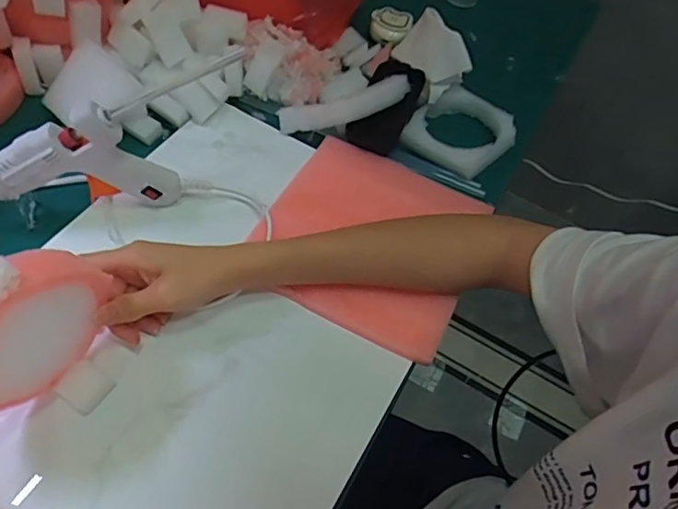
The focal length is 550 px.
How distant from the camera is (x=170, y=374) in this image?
15.76 inches

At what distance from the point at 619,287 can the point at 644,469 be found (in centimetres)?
10.0

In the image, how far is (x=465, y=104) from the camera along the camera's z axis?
0.588 m

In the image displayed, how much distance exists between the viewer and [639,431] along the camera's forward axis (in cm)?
29.6

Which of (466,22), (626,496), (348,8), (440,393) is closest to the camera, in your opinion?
(626,496)

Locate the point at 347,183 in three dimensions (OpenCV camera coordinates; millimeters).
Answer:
(8, -66, 507)

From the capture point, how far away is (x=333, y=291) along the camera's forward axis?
1.426ft

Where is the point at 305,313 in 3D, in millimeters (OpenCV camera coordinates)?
(-27, 46, 436)

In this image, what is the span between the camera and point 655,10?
0.918 metres

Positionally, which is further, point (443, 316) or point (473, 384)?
point (473, 384)

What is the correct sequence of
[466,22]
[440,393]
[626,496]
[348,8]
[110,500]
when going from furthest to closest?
1. [440,393]
2. [466,22]
3. [348,8]
4. [110,500]
5. [626,496]

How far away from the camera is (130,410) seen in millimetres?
382

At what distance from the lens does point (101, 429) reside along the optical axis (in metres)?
0.371

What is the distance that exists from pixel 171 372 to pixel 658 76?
1081 mm

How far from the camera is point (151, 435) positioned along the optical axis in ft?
1.238

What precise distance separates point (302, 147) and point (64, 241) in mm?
229

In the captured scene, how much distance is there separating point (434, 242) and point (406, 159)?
0.492 ft

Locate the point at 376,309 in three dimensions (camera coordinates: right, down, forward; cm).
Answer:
(2.9, 4.3, 43.5)

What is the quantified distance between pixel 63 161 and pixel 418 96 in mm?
342

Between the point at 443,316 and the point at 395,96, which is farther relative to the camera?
the point at 395,96

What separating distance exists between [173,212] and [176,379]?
15.2 centimetres

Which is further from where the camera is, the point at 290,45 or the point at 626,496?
the point at 290,45

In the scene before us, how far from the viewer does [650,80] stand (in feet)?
3.516
